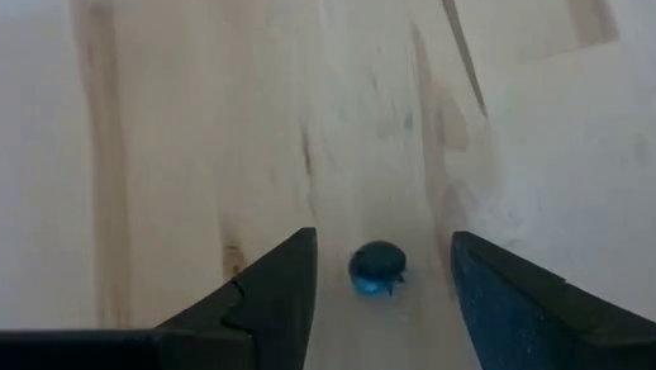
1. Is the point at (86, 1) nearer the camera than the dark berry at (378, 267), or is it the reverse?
The closer one is the dark berry at (378, 267).
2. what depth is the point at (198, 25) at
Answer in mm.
Close to 149 mm.
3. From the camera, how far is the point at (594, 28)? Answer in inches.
I'd estimate 4.7 in.
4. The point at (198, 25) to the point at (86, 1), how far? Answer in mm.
They're about 52 mm apart.
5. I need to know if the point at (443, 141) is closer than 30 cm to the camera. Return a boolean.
True
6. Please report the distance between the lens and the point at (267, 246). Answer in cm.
12.7 cm.
